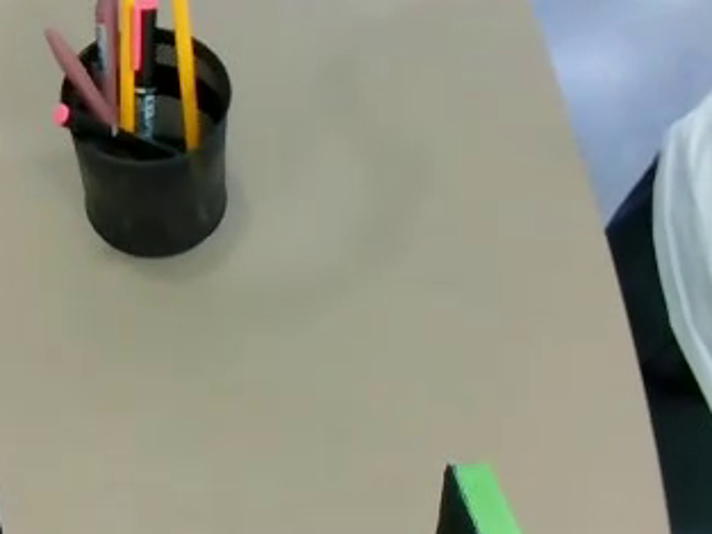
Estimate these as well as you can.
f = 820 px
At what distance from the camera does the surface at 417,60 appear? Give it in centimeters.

54.1 cm

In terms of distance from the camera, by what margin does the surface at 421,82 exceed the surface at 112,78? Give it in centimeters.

15.5 cm

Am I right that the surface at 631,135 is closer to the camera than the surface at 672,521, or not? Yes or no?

no

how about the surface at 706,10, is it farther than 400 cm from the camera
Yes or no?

no

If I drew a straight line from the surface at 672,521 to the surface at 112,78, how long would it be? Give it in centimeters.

59.6 cm

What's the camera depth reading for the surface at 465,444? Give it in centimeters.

43.3 cm

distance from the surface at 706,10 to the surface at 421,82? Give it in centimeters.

187.6 cm

